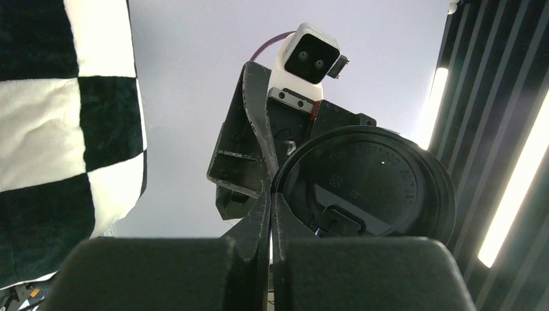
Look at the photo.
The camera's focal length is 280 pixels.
Estimate the camera's range to the spot at (524, 34).
Answer:
Around 183.7 centimeters.
Report the depth value at the spot at (470, 57).
Answer:
About 225.1 centimeters from the camera.
I'm trying to tell which is farther from the camera, the spot at (52, 120) or the spot at (264, 226).
Answer:
Farther: the spot at (52, 120)
How far is the spot at (232, 86) away from the spot at (59, 39)?
Answer:
Just about 40.0 centimeters.
Verify: the spot at (371, 130) has smaller depth from the camera than the spot at (59, 39). (Y/N)
Answer:
Y
How far do you reckon the spot at (371, 130) is from the spot at (264, 226)?
Answer:
Estimated: 9.9 centimeters.
